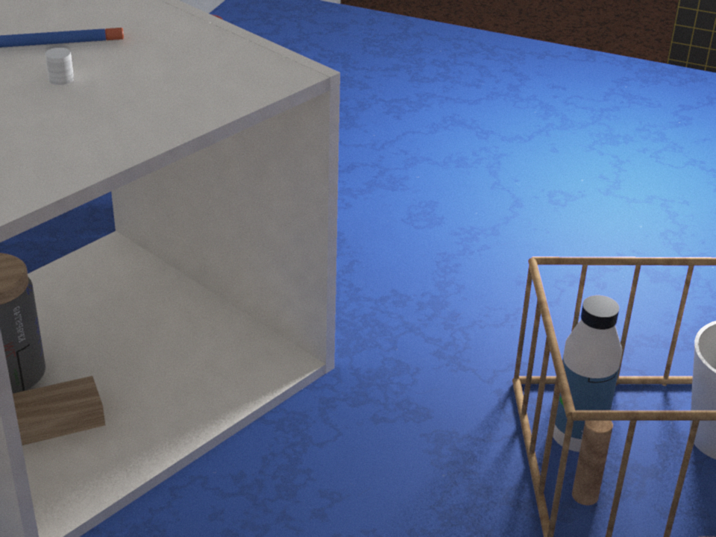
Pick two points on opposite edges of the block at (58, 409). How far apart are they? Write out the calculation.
True size ≈ 4.7 cm
Edges: (53, 385), (64, 435)
Size in pixels = sqrt((64 - 53)^2 + (435 - 385)^2) = 51 px
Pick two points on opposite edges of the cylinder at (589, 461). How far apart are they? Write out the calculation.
True size ≈ 2.2 cm
Edges: (578, 459), (605, 464)
Size in pixels = sqrt((605 - 578)^2 + (464 - 459)^2) = 27 px
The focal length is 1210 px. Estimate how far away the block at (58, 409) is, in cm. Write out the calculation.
Distance = focal length * true size / size in pixels = 1210 * 4.7 / 51 = 111.5 cm
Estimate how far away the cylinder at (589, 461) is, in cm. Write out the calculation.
Distance = focal length * true size / size in pixels = 1210 * 2.2 / 27 = 98.6 cm
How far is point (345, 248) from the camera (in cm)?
130.6
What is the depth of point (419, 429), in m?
1.08
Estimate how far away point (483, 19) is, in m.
3.53
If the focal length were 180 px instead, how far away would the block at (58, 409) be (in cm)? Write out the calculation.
Distance = focal length * true size / size in pixels = 180 * 4.7 / 51 = 16.6 cm
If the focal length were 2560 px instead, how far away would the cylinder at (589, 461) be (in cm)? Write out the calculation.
Distance = focal length * true size / size in pixels = 2560 * 2.2 / 27 = 208.6 cm
